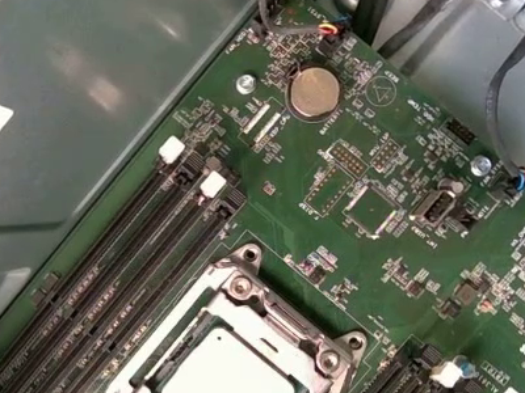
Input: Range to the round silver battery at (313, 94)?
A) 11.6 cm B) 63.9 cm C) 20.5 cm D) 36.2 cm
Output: C) 20.5 cm
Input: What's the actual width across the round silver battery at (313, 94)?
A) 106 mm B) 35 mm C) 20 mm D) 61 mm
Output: C) 20 mm
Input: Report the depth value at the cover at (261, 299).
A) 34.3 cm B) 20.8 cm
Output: B) 20.8 cm
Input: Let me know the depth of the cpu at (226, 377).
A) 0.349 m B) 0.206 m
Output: B) 0.206 m
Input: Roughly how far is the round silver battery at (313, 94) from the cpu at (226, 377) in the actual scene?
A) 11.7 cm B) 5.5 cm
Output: A) 11.7 cm
